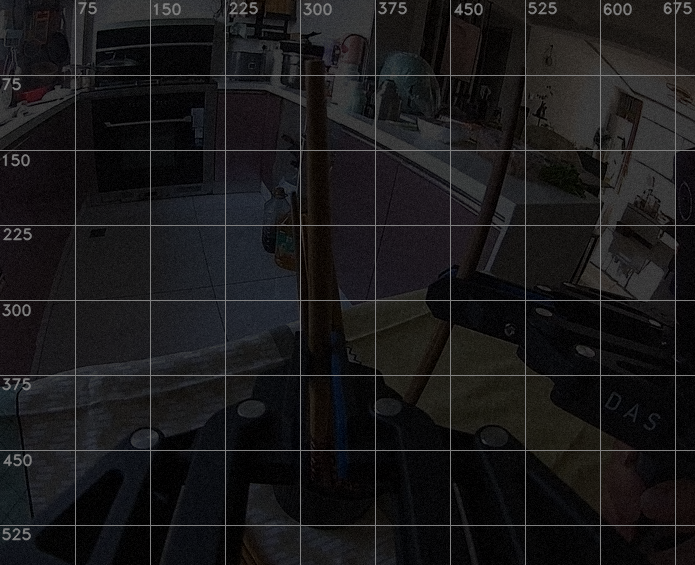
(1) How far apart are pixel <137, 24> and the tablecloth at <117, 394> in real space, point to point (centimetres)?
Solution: 255.0 cm.
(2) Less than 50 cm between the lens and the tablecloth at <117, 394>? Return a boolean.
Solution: True
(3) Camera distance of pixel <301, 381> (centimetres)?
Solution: 9.2 cm.
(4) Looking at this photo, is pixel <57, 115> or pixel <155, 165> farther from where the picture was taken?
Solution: Pixel <155, 165>.
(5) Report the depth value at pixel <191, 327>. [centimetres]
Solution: 126.8 cm.
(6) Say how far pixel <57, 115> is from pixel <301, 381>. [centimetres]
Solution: 187.7 cm.
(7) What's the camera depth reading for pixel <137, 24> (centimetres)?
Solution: 152.9 cm.
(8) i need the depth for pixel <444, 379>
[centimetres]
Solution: 35.4 cm.
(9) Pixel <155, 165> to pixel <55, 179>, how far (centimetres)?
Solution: 80.7 cm.
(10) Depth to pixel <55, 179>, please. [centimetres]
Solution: 115.4 cm.
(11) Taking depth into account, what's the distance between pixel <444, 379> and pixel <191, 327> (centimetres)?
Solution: 116.6 cm.
